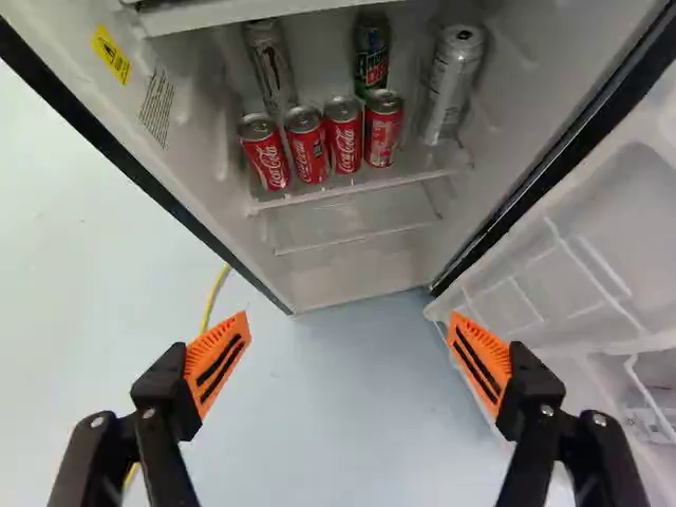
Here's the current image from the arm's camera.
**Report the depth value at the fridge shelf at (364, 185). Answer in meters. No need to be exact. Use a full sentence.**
In this image, the depth of the fridge shelf at (364, 185) is roughly 0.43 m.

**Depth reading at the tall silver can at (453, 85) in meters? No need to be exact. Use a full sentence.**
The estimated depth of the tall silver can at (453, 85) from the camera is 0.36 m.

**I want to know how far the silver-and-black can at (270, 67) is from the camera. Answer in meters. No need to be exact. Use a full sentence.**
Along the camera's viewing axis, the silver-and-black can at (270, 67) is 0.40 m out.

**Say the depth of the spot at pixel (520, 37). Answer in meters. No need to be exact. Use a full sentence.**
The camera sees the spot at pixel (520, 37) at a depth of 0.29 m.

